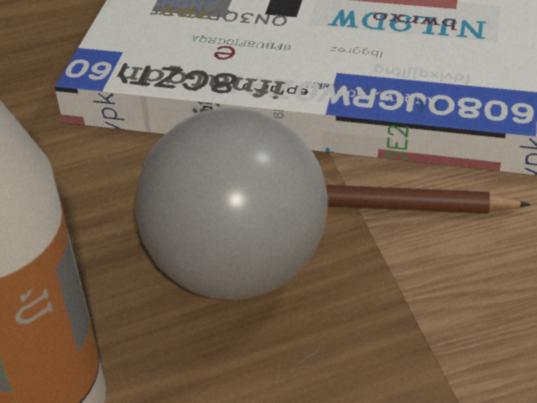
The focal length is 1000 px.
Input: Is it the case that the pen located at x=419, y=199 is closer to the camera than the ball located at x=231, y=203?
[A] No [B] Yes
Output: [A]
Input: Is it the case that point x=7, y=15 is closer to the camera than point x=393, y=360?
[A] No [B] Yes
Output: [A]
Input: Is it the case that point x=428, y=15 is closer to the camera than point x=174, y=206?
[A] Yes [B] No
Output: [B]
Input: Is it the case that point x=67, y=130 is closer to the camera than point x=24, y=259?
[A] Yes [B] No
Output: [B]
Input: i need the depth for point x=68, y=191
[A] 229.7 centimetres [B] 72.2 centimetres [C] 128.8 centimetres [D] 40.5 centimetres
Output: [D]
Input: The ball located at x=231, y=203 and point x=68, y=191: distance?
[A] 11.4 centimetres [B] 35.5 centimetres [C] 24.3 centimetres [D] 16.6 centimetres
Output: [A]
